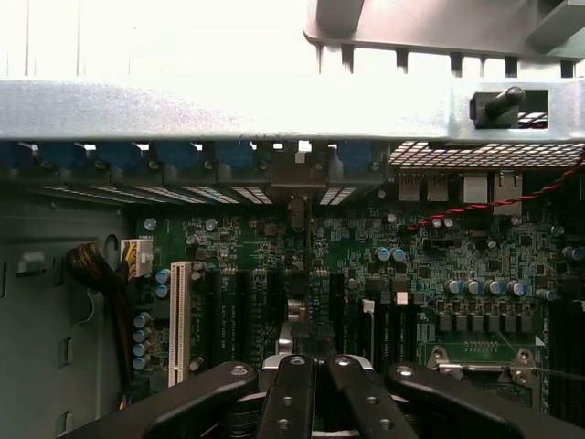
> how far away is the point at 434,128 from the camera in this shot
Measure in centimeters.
Estimated at 9.0 cm.
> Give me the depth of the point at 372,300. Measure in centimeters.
22.0 cm from the camera.
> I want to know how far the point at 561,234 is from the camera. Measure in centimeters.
Maybe 23.5 cm.
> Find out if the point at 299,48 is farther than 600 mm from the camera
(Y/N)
N.
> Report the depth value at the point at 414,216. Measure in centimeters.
The point at 414,216 sits about 23.5 cm away.
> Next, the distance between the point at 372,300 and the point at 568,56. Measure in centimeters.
Roughly 22.6 cm in a straight line.
